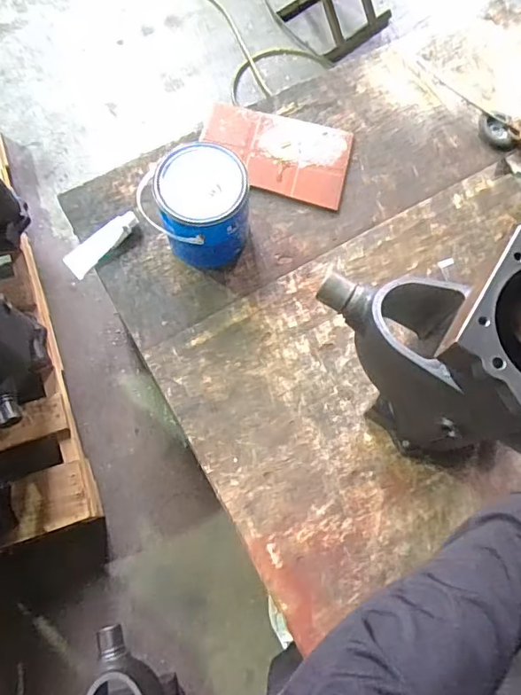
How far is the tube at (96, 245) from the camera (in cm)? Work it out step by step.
Endpoints: (70, 271), (136, 215)
Actual size ≈ 15.7 cm
Size in pixels = √((136 − 70)² + (271 − 215)²) = 87 px
Focal length ≈ 520 px
Depth = focal length × actual size ÷ size in pixels = 520 × 15.7 ÷ 87 = 93.8 cm
